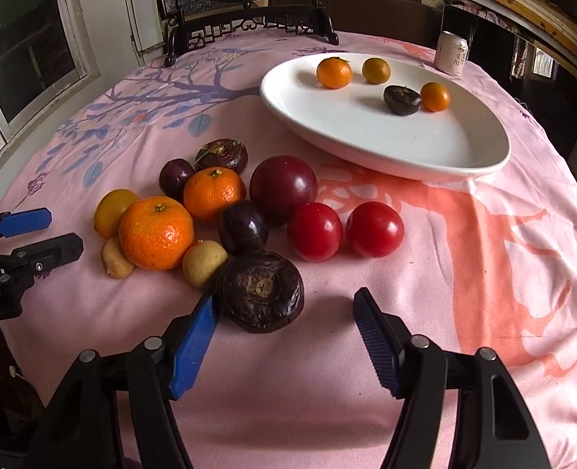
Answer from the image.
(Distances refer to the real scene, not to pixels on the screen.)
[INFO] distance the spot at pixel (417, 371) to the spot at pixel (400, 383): 0.6 centimeters
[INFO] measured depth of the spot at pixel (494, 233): 13.6 centimeters
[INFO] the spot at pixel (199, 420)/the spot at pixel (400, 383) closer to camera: the spot at pixel (400, 383)
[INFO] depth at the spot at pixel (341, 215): 15.5 centimeters
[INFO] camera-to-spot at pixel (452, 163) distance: 17.1 centimeters
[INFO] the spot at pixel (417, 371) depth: 5.6 centimeters
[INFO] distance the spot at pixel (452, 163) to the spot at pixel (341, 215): 11.5 centimeters
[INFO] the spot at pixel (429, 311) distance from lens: 11.5 centimeters
